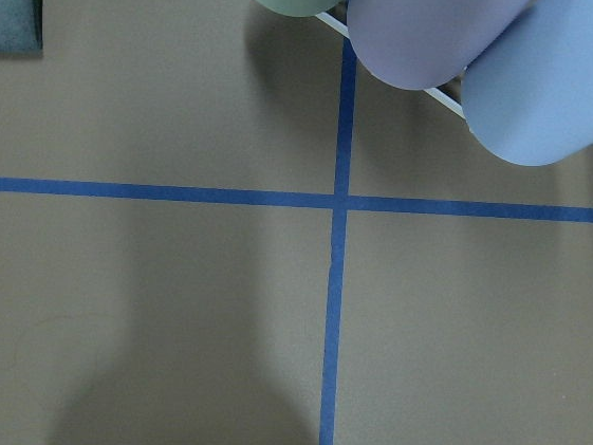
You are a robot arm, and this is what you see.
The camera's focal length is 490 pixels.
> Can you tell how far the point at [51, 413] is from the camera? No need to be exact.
Approximately 0.36 m
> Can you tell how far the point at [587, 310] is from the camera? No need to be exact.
Approximately 0.33 m
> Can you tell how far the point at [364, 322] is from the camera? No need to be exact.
Approximately 0.34 m
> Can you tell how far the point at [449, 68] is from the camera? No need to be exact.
Approximately 0.25 m
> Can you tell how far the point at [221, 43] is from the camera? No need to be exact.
Approximately 0.34 m
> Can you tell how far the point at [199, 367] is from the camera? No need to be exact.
Approximately 0.35 m
